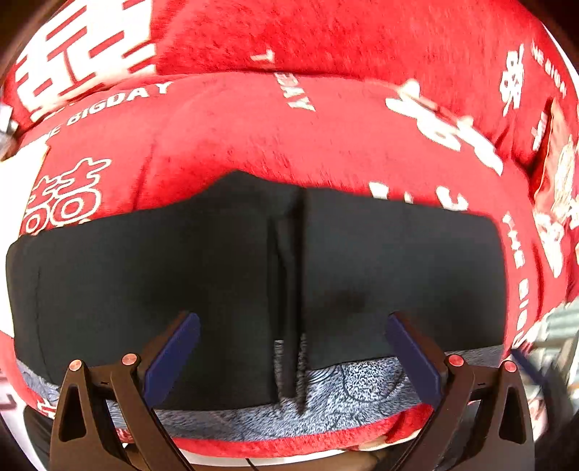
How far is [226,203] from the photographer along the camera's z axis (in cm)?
15.8

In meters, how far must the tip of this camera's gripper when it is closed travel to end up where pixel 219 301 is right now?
0.05

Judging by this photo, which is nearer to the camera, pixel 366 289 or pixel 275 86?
pixel 366 289

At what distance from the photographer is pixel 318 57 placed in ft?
0.82

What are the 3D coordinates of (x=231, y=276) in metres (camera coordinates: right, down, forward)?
(-0.041, 0.020, 0.148)

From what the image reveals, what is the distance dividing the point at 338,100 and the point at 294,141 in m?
0.13

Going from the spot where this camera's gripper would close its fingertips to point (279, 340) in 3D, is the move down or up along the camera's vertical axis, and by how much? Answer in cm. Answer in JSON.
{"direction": "down", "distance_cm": 2.8}

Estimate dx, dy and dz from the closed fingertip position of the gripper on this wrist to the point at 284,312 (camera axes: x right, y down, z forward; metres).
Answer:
(-0.005, 0.009, 0.015)

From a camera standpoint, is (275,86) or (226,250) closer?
(226,250)

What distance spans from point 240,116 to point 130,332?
254 mm

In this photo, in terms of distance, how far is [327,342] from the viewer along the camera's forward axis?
0.14 metres

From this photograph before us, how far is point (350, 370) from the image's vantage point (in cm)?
14.6

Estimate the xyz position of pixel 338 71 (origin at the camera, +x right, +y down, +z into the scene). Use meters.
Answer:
(0.079, -0.290, 0.279)

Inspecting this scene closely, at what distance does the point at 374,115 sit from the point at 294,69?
152 millimetres

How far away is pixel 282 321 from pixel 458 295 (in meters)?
0.16

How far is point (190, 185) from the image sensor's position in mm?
196

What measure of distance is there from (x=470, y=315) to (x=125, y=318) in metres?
0.30

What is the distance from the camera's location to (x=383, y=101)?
0.978ft

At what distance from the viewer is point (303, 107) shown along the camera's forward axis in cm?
25.4

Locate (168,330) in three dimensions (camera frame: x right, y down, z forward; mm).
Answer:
(-55, 38, 85)

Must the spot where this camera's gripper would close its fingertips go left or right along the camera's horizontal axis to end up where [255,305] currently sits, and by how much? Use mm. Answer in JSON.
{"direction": "left", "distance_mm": 24}

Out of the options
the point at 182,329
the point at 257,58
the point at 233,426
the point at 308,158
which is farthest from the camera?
the point at 257,58

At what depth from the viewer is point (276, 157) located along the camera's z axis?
21.0cm

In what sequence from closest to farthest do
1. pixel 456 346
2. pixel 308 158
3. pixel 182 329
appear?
pixel 182 329
pixel 456 346
pixel 308 158

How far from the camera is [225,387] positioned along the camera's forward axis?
0.13 m

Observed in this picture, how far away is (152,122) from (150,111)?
25 millimetres

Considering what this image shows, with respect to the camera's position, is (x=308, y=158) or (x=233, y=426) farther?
(x=308, y=158)
